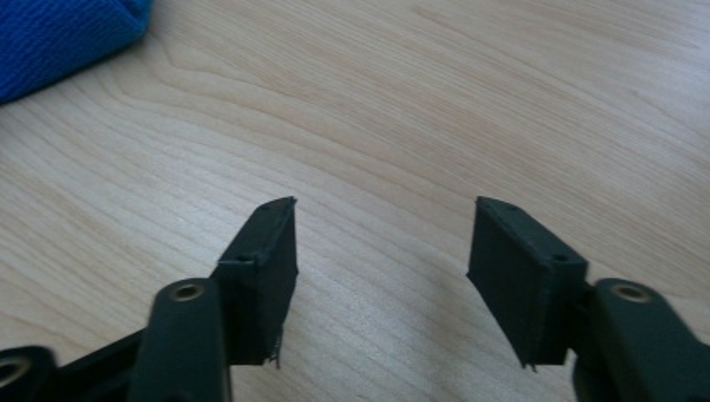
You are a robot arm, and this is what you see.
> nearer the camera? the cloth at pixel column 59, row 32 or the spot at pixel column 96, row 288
The spot at pixel column 96, row 288
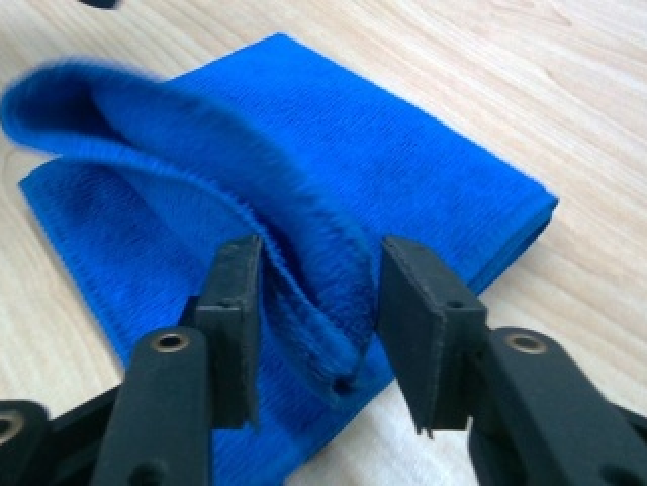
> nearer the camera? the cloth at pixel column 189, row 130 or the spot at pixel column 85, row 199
The cloth at pixel column 189, row 130
